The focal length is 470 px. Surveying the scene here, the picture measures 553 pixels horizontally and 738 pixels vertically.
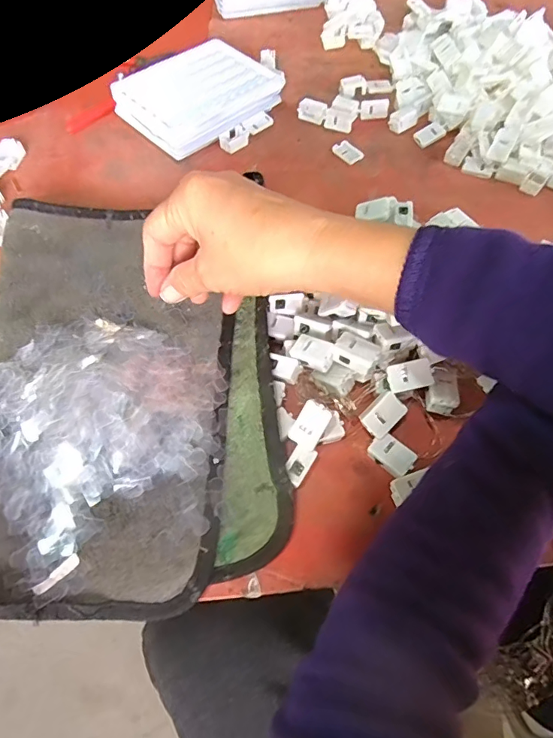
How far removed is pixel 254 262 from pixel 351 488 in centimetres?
14.8

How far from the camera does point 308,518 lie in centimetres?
27.9

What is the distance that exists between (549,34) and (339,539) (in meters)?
0.50

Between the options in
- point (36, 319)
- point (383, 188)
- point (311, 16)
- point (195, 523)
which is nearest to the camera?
point (195, 523)

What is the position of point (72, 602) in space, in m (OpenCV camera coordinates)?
(-0.109, 0.124, 0.250)

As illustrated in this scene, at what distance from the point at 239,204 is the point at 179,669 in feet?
0.91

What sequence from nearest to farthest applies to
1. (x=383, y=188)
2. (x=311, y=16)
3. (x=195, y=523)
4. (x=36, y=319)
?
(x=195, y=523) → (x=36, y=319) → (x=383, y=188) → (x=311, y=16)

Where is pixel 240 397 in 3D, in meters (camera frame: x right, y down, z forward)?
(-0.023, 0.018, 0.299)

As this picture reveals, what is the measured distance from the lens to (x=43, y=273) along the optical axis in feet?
1.16

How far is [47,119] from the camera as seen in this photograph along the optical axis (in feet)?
1.51

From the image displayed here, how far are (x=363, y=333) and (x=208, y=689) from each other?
0.780ft

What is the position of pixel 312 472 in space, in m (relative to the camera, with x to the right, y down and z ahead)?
(0.023, 0.064, 0.292)

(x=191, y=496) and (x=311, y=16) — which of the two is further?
(x=311, y=16)

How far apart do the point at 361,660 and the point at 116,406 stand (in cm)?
18.9

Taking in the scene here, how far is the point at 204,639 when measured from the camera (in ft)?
0.95

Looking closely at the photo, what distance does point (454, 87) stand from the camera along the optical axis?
0.44 meters

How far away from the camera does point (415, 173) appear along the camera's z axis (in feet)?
1.40

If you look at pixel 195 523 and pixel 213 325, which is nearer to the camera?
pixel 195 523

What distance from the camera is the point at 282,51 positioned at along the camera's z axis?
1.725 feet

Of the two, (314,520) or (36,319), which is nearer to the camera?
(314,520)

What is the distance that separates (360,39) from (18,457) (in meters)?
0.54

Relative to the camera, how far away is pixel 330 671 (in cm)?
20.8

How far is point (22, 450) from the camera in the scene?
280 mm
